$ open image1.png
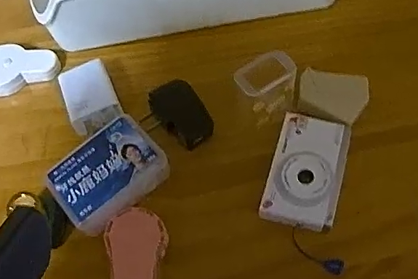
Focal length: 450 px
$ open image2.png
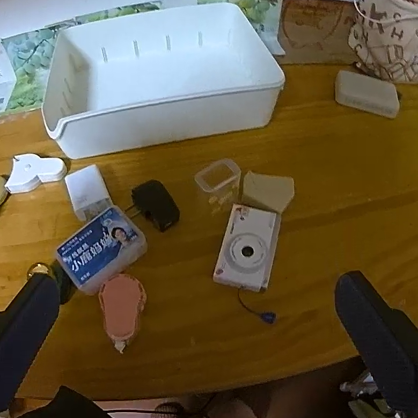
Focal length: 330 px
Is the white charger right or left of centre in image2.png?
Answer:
left
